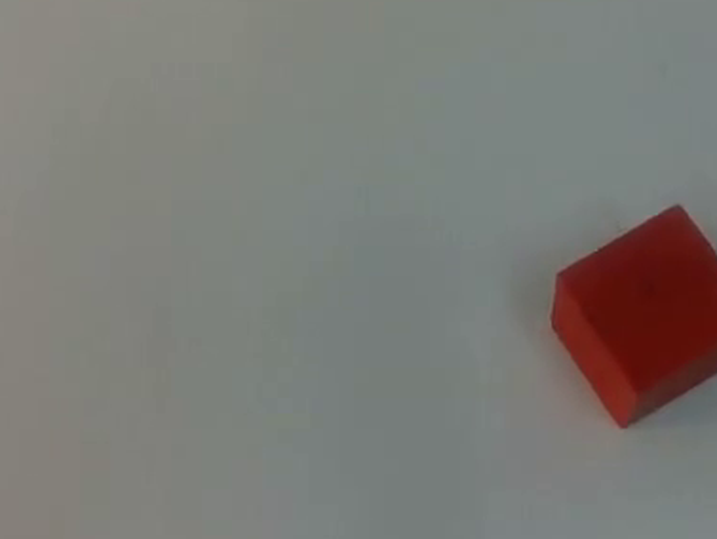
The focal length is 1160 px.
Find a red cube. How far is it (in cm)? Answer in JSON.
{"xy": [655, 313], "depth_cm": 38.3}
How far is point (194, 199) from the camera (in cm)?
45.4
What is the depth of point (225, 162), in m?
0.458
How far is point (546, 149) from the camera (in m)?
0.457
